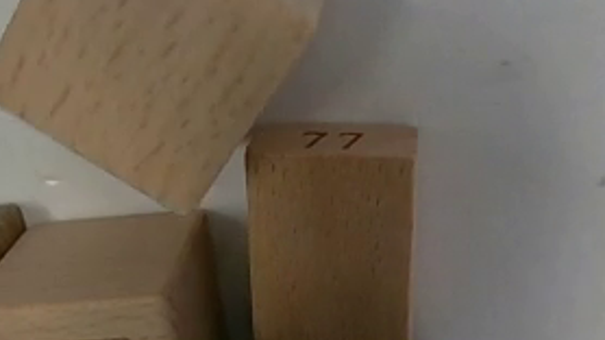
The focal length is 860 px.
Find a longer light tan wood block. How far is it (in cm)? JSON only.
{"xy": [162, 22], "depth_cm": 10.0}
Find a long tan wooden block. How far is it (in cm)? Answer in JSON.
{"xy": [331, 190], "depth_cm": 12.1}
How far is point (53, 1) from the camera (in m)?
0.099
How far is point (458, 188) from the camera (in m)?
0.138
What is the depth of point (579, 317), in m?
0.148
